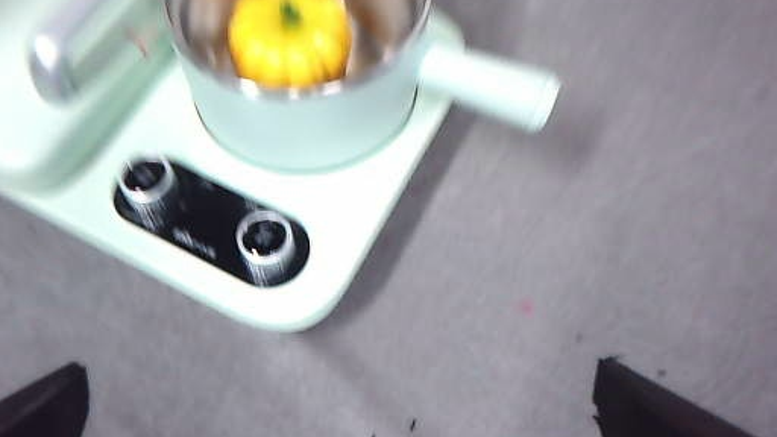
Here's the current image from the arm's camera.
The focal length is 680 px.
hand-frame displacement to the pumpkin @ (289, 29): left 3 cm / up 3 cm / forward 34 cm
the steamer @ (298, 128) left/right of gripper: left
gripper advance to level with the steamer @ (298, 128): 28 cm
